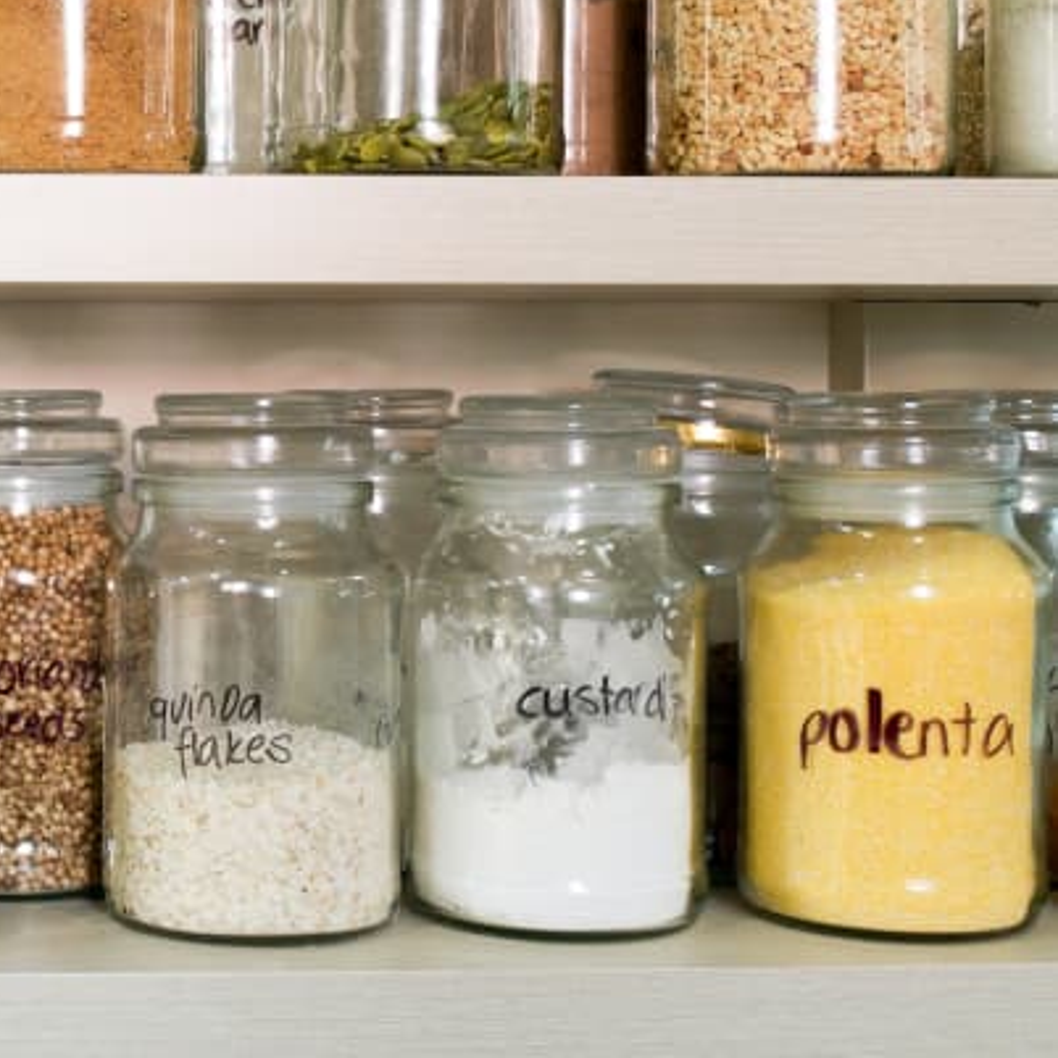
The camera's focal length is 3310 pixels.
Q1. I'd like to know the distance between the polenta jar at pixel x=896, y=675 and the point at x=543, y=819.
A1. 127 mm

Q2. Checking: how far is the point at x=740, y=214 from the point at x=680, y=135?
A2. 52 mm

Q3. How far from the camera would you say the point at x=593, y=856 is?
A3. 1113 mm

